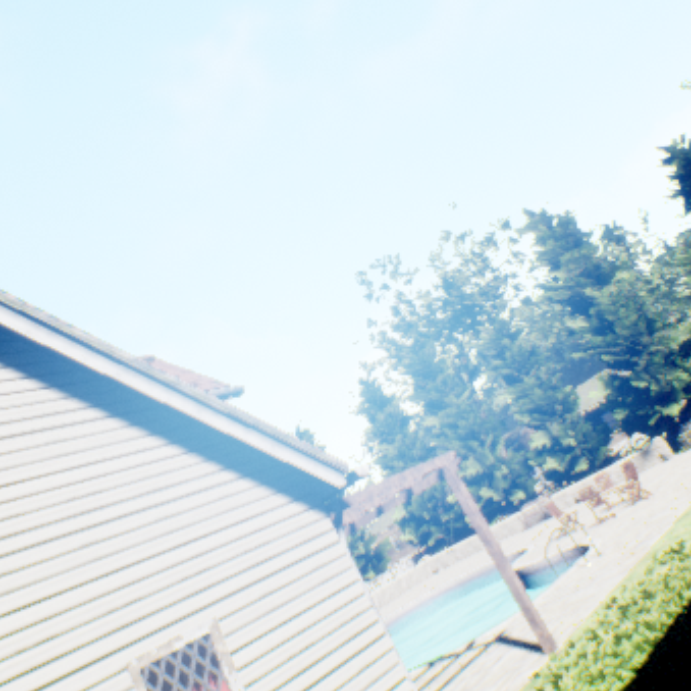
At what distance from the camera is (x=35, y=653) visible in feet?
18.7

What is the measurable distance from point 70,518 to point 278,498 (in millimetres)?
2597

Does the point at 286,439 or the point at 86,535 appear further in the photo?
the point at 286,439

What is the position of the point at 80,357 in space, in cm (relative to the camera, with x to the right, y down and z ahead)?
(-291, 11, 701)

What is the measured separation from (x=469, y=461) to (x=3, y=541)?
33.1 metres

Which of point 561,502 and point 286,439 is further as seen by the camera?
point 561,502

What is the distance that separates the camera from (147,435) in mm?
7539

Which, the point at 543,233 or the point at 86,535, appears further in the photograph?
the point at 543,233

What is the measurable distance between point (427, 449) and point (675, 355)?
15971mm

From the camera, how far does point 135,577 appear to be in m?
6.60

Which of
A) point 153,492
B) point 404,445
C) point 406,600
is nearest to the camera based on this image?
point 153,492

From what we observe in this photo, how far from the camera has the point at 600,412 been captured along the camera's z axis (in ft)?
182

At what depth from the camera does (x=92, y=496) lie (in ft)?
22.1

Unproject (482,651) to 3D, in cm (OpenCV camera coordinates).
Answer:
(248, 558, 1279)

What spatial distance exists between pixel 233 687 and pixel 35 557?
2315 millimetres

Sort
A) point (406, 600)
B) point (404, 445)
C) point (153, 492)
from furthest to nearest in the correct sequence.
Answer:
1. point (404, 445)
2. point (406, 600)
3. point (153, 492)

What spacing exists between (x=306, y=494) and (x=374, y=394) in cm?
3440

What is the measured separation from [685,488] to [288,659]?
15.3 m

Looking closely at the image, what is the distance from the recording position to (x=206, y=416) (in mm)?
7694

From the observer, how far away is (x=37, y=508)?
20.8 feet

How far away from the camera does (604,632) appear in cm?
946

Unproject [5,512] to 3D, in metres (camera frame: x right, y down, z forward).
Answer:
(-3.21, 1.54, 6.11)

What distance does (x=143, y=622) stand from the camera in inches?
253
